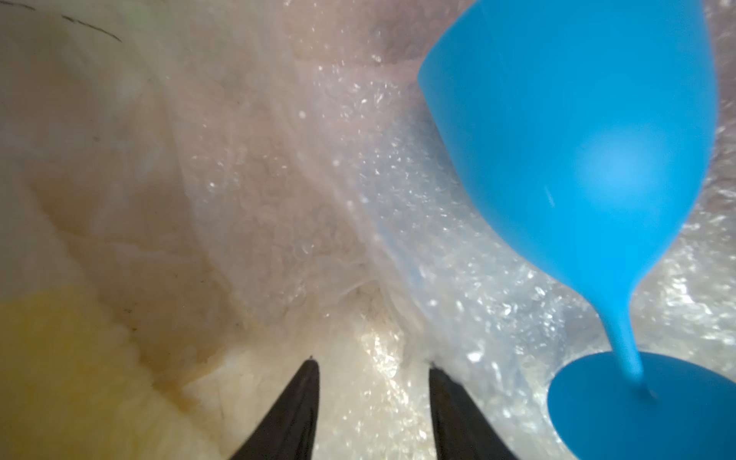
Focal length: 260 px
which farther point column 365, row 32 vs point column 510, row 22	point column 365, row 32
lens-to-point column 247, row 88 distance	12.3 centimetres
point column 220, row 257 distance from viewpoint	12.4 centimetres
point column 225, row 321 depth value	12.5 centimetres
point column 404, row 369 z distance from camera	14.2 centimetres
point column 263, row 394 observed depth	13.0 centimetres
distance point column 220, row 257 to point column 225, row 321	2.9 centimetres
d(point column 510, row 22, point column 404, row 369)	14.7 centimetres
